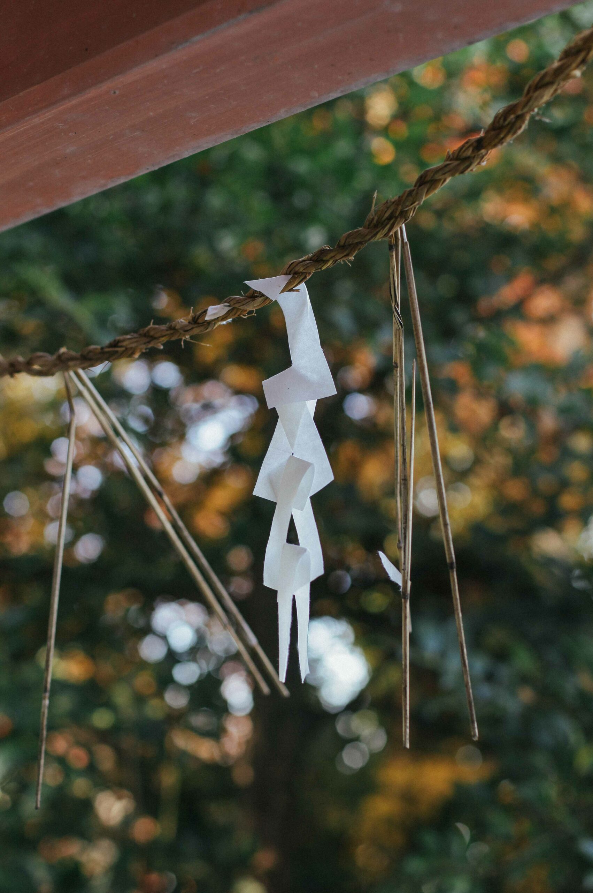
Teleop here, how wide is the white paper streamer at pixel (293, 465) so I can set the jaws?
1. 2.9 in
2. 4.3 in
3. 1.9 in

3

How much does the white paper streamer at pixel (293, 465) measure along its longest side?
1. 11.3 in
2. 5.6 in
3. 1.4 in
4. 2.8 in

1

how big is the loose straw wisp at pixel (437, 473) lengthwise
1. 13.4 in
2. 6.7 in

1

